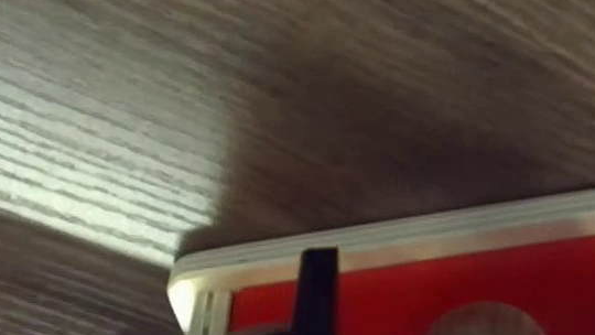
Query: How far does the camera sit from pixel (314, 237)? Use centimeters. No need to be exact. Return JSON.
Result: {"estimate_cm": 21}
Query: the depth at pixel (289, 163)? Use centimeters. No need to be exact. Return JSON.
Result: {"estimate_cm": 20}
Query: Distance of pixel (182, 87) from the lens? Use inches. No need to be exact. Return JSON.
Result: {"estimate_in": 8}
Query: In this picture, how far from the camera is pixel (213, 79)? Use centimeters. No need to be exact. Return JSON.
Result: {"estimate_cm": 19}
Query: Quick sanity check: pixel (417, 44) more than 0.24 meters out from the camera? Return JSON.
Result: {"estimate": false}
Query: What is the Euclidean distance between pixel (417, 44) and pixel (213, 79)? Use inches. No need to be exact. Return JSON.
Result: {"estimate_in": 2}
